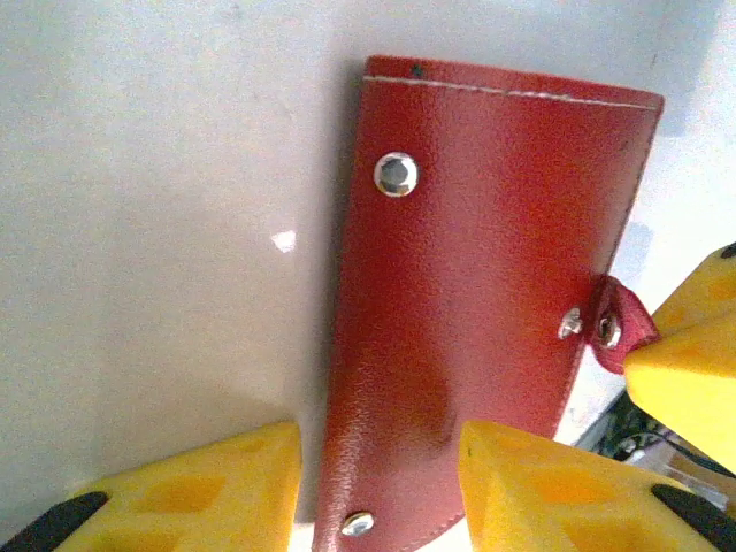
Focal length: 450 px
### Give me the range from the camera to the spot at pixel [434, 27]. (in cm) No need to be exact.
8 cm

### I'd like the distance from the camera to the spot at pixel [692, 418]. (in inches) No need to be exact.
4 in

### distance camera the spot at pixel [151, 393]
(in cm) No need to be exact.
7 cm

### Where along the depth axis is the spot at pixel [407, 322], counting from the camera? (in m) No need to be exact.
0.08 m

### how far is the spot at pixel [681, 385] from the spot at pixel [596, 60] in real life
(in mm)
84 mm

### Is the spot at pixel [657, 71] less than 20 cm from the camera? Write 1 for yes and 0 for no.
1

